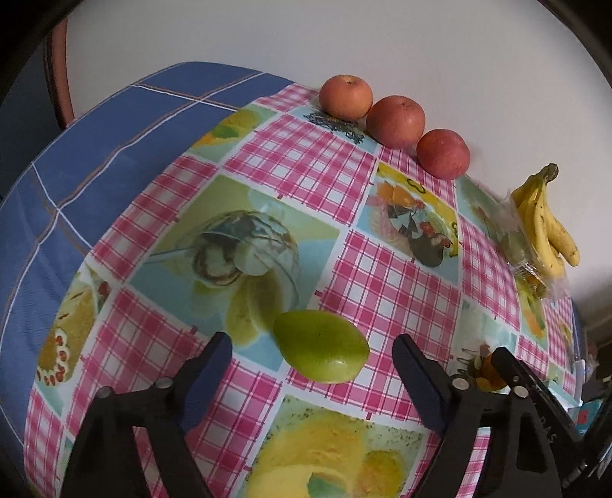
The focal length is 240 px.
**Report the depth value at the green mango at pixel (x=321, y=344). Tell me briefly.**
The green mango at pixel (x=321, y=344) sits about 0.107 meters away.

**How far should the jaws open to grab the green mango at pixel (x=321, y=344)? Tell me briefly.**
I'd estimate 0.035 meters.

